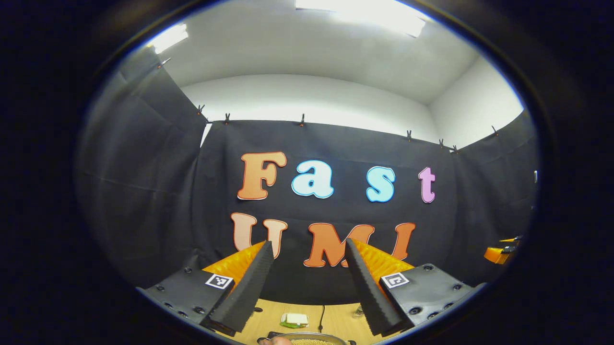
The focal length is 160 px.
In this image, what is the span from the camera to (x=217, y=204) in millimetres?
644

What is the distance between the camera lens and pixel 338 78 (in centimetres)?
88.5

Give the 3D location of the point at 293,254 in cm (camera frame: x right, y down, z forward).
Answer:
(-6.1, 39.2, 58.8)

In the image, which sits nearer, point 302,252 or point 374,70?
point 302,252

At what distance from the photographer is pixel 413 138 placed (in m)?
0.677

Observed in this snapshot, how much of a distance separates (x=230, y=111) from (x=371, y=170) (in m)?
0.885

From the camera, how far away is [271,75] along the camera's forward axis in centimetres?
87.3

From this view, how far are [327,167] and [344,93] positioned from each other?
570mm

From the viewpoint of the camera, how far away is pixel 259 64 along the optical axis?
781 millimetres

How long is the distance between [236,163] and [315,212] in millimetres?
458

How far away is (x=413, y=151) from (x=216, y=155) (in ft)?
3.328

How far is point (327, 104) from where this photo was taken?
0.786 meters

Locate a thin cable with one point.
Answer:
(322, 314)

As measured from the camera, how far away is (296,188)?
25.19 inches

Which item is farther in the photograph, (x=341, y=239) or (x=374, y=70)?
(x=374, y=70)

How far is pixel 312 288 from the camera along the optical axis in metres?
0.539

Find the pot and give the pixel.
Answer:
[307,337]

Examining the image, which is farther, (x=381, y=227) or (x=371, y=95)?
(x=371, y=95)

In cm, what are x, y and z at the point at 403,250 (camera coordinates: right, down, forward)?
(45.4, 40.5, 54.1)
